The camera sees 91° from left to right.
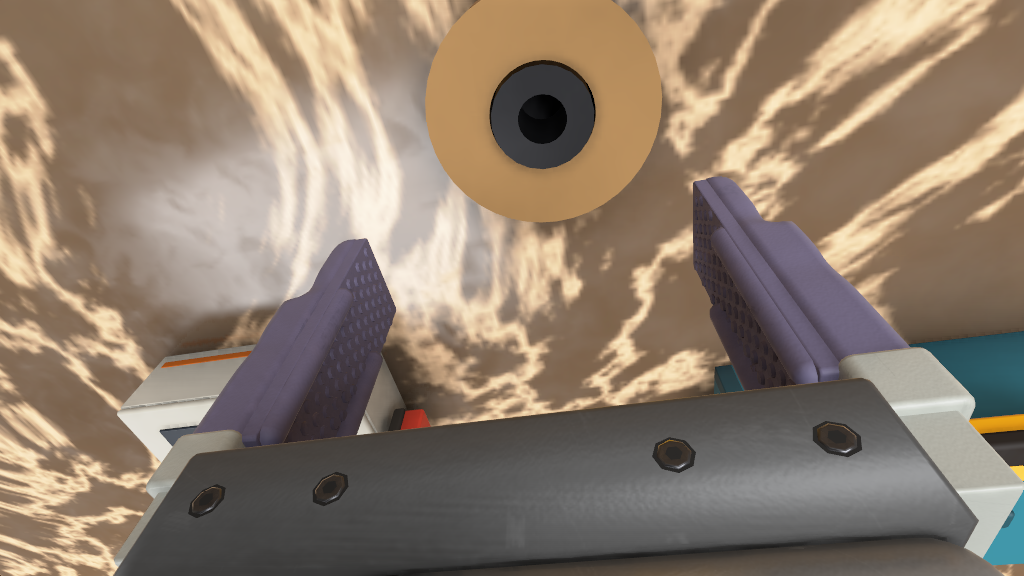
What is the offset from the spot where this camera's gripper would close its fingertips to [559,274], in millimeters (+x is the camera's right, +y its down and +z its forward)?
(24, 3, 164)

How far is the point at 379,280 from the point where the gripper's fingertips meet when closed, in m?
0.048

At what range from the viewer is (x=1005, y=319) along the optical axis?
0.325 metres

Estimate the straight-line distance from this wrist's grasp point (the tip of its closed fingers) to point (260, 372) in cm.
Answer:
8.1

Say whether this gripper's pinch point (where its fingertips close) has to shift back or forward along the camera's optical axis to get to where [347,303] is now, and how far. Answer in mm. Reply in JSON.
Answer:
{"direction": "back", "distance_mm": 26}

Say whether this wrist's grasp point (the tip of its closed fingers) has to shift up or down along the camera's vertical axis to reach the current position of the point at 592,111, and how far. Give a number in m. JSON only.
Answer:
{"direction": "up", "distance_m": 0.066}

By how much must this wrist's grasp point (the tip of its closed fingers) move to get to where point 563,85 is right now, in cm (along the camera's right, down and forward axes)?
(1.6, -7.6, 6.3)

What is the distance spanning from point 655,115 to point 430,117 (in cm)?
10.1

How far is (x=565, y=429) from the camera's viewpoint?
0.213ft

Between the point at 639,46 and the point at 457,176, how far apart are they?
9.9cm

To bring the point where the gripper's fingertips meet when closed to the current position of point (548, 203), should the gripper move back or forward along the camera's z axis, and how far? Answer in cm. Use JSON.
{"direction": "forward", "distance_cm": 9.9}

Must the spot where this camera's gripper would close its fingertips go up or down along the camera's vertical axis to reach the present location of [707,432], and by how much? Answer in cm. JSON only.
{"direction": "down", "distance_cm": 2.9}

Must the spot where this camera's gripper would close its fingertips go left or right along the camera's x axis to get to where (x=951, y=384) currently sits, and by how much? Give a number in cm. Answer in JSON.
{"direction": "right", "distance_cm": 5.4}

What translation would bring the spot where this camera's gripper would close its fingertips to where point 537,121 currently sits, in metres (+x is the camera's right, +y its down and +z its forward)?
(0.007, -0.074, 0.106)

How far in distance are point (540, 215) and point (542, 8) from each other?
0.303ft

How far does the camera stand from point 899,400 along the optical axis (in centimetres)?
6.8

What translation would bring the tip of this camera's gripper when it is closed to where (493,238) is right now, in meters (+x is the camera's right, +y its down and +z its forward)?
(-0.017, -0.019, 0.151)

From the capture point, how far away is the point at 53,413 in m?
0.410

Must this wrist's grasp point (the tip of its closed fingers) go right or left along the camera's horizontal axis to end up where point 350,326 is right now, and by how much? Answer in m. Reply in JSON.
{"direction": "left", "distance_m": 0.048}

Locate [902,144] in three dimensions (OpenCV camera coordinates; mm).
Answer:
(204, -75, 264)
